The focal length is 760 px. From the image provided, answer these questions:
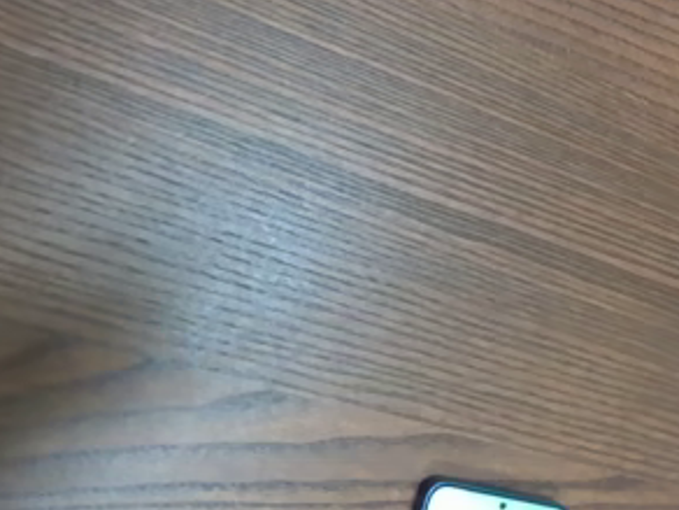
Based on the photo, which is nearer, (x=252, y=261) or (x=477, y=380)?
(x=252, y=261)

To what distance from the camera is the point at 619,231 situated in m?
0.35

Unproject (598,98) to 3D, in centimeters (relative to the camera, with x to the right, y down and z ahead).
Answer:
(12.0, -7.2, 34.8)

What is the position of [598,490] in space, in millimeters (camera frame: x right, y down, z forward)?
(122, 111, 352)

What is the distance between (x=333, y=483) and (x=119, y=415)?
90 millimetres

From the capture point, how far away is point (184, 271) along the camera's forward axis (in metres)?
0.28

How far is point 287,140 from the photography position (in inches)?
11.65

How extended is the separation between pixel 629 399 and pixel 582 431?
30mm

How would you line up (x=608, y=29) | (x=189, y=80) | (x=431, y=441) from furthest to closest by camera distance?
(x=608, y=29), (x=431, y=441), (x=189, y=80)

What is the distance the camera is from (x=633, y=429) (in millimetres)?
359

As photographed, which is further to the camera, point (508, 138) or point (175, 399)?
point (508, 138)

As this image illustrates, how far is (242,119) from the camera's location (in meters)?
0.29

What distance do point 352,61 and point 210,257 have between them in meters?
0.10

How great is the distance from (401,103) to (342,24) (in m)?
0.04

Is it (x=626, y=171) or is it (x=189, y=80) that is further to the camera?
(x=626, y=171)

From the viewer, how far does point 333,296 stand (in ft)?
1.00

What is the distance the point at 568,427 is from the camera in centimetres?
34.5

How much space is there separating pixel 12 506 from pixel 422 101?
219mm

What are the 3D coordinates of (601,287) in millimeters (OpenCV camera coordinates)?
(122, 15, 350)

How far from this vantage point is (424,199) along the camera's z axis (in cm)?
31.7

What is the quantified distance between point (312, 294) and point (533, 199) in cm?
11.1

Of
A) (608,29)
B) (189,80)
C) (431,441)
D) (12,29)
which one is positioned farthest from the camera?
(608,29)

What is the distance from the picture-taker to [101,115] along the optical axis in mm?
272
